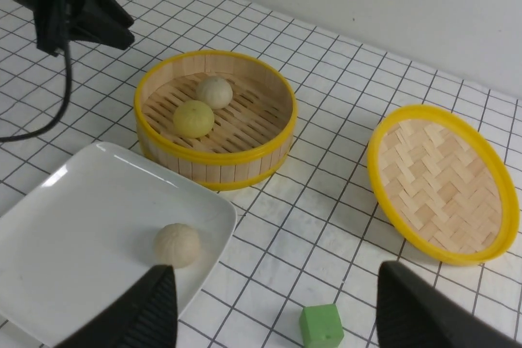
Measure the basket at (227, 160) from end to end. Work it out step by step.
Physical span ≈ 22.8 cm
Edges: (141, 79), (289, 150)
Apparent span = √((289 − 141)² + (150 − 79)²) = 164 px
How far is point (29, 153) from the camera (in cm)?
59.7
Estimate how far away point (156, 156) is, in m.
0.573
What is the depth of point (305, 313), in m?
0.447
